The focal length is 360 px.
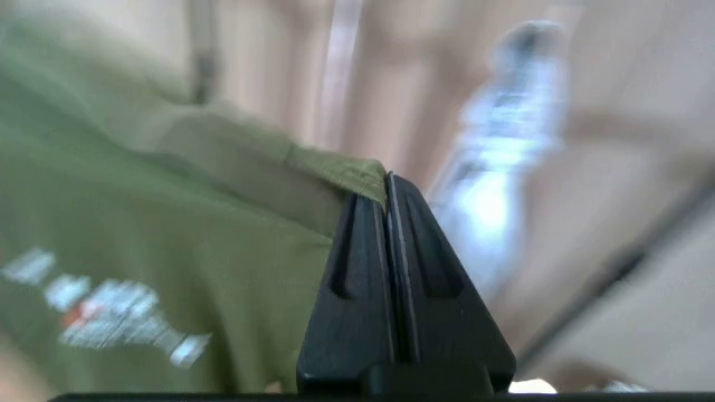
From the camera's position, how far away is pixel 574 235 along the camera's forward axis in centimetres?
78.3

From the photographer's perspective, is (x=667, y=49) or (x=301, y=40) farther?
(x=301, y=40)

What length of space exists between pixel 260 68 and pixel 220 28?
11.5cm

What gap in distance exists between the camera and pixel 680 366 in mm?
808

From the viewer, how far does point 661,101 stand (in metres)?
0.568

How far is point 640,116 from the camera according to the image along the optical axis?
0.592 meters

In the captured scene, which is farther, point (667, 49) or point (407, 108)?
point (407, 108)

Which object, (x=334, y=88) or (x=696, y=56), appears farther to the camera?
(x=334, y=88)

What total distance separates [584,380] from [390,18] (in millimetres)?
1033

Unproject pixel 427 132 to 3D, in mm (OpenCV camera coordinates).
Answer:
(152, -145, 769)

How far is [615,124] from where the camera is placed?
2.015 feet

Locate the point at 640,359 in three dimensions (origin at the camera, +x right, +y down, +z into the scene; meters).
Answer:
(0.669, 0.372, 0.838)

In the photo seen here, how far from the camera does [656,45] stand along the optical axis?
20.62 inches

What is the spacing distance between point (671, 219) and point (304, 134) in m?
0.796

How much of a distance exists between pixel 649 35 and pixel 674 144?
204 millimetres

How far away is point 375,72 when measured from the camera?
72.0 cm

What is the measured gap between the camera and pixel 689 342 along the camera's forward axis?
0.773m

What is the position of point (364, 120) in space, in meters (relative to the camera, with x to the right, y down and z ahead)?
(0.021, -0.180, 0.810)

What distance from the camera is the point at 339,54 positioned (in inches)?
28.35

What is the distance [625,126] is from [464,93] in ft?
0.904

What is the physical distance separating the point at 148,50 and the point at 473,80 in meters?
0.797
